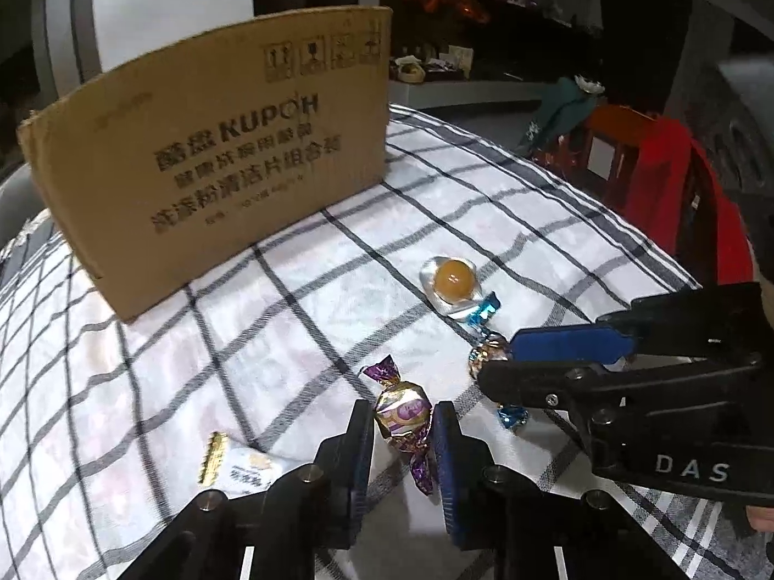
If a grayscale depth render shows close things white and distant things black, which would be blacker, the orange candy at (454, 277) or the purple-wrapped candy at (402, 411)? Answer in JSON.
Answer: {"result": "the orange candy"}
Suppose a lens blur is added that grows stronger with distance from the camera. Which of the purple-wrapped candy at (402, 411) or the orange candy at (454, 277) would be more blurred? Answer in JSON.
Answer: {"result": "the orange candy"}
